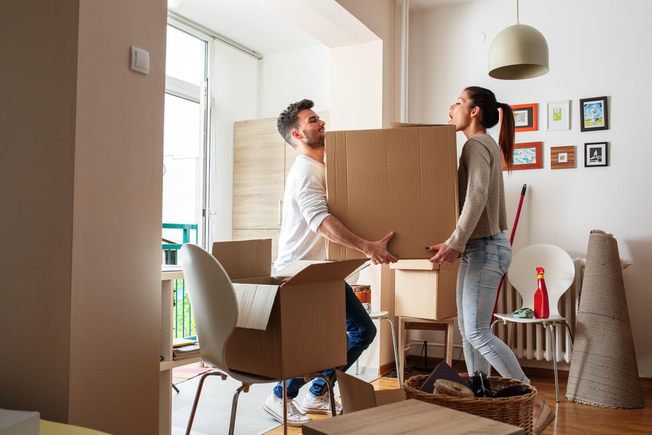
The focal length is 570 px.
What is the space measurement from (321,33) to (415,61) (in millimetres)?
883

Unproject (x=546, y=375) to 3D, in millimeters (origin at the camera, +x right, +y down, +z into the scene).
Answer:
(1409, 1005, 3633)

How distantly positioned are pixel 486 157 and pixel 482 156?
0.02m

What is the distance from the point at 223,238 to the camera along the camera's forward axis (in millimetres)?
4910

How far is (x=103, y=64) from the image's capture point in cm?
169

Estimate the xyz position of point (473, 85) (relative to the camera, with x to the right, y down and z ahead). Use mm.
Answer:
(1041, -935, 4023)

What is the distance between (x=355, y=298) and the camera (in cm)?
239

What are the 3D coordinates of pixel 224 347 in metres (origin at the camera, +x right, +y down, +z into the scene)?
(-0.29, 0.37, 1.65)

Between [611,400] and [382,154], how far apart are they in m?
1.98

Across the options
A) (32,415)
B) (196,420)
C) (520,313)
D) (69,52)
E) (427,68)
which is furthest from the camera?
(427,68)

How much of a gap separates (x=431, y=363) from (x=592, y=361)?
1180mm

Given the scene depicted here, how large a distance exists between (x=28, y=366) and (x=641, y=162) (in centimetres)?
341

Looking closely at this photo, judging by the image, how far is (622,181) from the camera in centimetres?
350

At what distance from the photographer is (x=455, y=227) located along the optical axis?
76.9 inches

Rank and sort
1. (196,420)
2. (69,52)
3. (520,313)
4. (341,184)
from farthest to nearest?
(520,313) → (196,420) → (341,184) → (69,52)

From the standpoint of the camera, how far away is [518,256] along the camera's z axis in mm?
3631

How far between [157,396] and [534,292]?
2503mm

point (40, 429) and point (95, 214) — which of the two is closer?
point (40, 429)

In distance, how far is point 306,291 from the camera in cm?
170

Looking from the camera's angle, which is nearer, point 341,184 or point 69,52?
point 69,52

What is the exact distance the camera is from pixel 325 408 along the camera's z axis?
8.70 feet

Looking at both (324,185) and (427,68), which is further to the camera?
(427,68)

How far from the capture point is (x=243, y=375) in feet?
5.60
